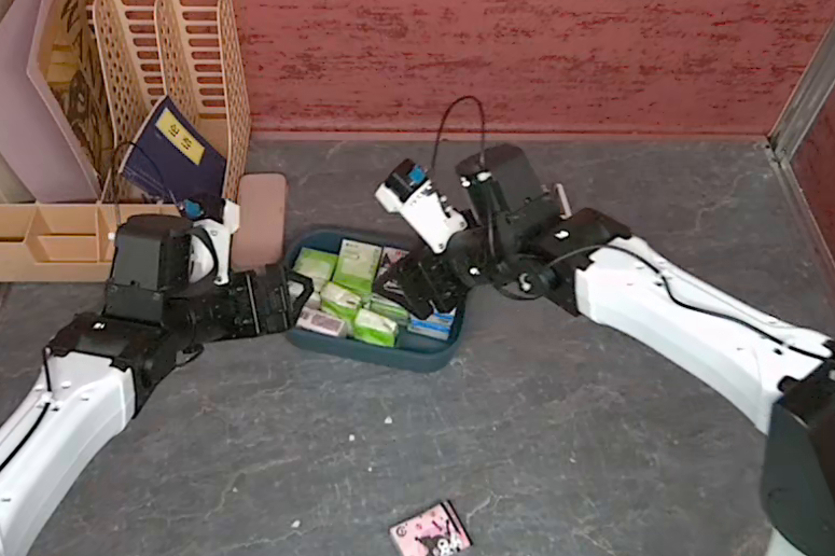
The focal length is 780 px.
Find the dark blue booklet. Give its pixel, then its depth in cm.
(175, 157), 107.9 cm
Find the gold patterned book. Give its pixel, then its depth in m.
(67, 67), 1.005 m
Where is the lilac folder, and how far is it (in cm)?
(0, 89), 92.6 cm
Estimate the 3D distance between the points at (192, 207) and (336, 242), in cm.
29.4
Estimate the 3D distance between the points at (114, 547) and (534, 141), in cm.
81.6
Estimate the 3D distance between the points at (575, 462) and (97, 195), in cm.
69.2
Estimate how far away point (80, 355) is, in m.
0.59
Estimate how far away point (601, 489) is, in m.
0.89
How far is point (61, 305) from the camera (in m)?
1.03
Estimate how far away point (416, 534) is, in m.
0.83
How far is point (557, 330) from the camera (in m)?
1.01
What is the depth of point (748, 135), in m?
1.27
